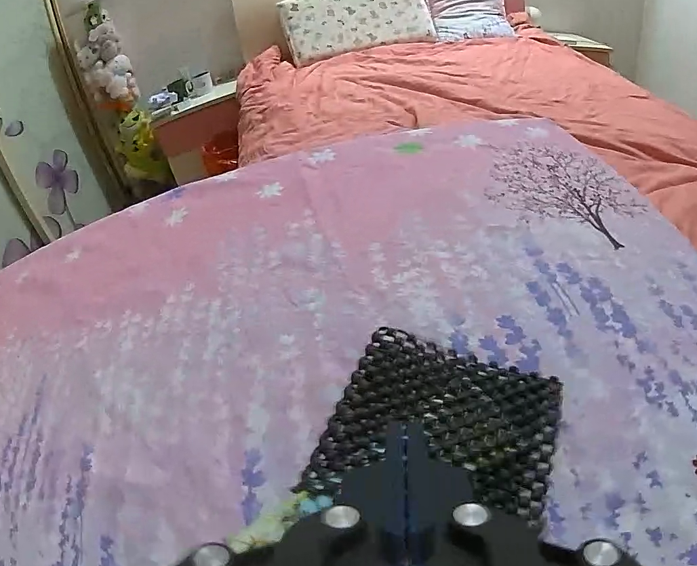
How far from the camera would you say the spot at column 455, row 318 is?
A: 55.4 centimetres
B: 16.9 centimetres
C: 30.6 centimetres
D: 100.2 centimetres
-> B
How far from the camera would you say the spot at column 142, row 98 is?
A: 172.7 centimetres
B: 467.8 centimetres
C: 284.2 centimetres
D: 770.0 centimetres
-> A
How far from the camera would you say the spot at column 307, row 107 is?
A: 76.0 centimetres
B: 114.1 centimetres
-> B
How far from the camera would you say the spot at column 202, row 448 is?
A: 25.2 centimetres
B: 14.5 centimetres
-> B
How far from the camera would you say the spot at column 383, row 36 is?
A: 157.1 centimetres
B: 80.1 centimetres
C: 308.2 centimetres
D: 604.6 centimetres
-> A
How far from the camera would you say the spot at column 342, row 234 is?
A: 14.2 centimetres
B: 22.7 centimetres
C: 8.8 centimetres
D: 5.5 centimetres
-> B
